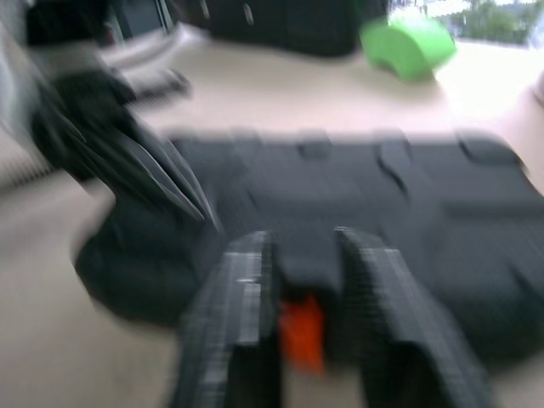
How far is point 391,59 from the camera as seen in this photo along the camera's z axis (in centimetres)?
39.6

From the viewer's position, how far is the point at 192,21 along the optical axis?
0.54m

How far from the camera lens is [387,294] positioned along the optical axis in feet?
0.21

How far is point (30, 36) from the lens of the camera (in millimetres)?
156

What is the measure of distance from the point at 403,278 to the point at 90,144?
0.16 m

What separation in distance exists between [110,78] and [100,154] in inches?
1.74

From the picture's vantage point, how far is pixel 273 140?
227mm

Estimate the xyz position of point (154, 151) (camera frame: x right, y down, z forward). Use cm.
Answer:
(-5.4, -2.6, 15.8)

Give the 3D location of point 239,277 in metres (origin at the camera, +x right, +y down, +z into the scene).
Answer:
(-0.006, 0.014, 0.066)

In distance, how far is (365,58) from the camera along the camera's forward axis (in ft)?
1.43

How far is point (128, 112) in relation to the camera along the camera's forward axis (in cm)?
17.1

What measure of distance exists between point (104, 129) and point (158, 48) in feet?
1.49

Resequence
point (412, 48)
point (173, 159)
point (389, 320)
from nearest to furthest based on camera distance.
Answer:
1. point (389, 320)
2. point (173, 159)
3. point (412, 48)

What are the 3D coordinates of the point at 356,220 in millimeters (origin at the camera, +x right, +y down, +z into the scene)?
(40, 7, 150)

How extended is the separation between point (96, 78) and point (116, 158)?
1.86 inches

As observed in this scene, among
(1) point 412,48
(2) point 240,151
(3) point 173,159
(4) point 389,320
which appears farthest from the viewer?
(1) point 412,48

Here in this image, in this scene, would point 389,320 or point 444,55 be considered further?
point 444,55

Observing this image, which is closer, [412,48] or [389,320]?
[389,320]

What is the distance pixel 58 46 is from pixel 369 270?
0.18 m

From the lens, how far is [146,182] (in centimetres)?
15.4

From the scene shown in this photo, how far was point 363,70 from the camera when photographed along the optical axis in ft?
1.36

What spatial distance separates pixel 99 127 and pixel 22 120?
45mm

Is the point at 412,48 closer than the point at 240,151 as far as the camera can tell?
No
